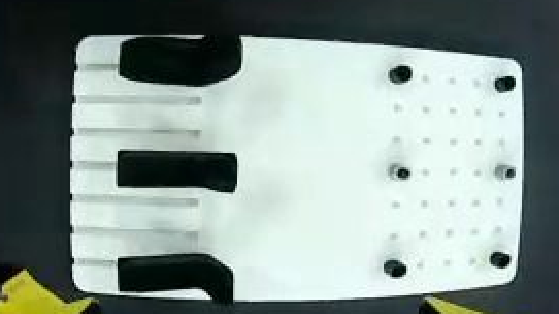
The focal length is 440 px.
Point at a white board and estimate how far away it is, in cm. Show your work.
Pixel: (312, 116)
Opposite edges: (297, 42), (297, 298)
Size in the image = 298 - 42 = 256 px
Real size ≈ 15.5 cm
Distance from the camera = focal length · real size / size in the image = 440 · 15.5 / 256 = 26.6 cm
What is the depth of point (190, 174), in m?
0.23
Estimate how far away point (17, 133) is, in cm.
24.7
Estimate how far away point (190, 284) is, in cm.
22.6
